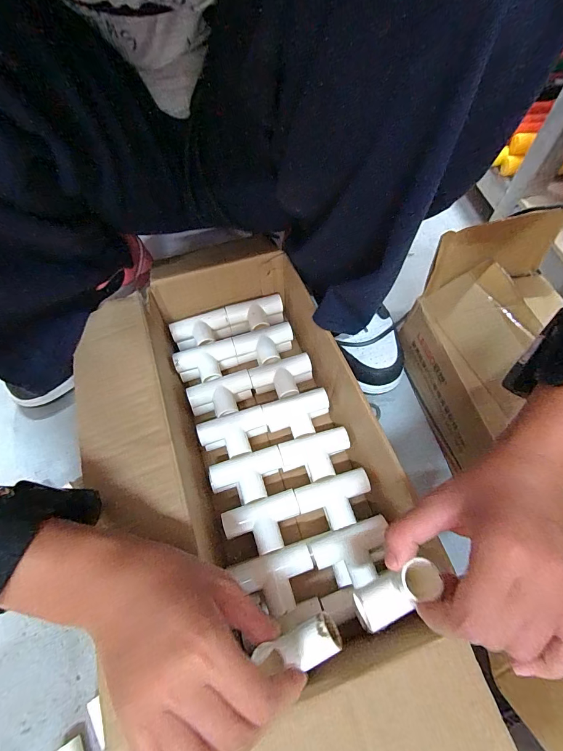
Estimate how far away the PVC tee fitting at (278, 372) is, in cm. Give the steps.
Endpoints: (252, 388), (312, 369)
Real span ≈ 7.2 cm
Apparent span = √((312 − 252)² + (388 − 369)²) = 63 px
Focal length ≈ 360 px
Depth = focal length × real span / apparent span = 360 × 7.2 / 63 = 41.1 cm
